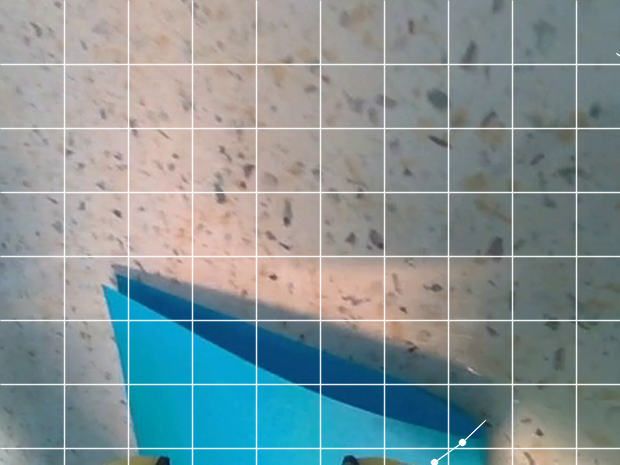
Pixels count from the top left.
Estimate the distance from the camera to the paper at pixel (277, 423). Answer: 132 mm
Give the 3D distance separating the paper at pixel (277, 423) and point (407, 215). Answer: 58 mm
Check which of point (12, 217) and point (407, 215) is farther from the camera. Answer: point (12, 217)
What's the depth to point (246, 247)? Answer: 122 mm
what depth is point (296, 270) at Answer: 117 mm
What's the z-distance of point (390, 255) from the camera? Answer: 104 mm
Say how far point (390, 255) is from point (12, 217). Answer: 122 mm
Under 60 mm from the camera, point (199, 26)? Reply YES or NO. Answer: NO
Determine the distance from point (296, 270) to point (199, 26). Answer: 46 mm
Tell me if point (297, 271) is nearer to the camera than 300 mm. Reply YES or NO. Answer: YES
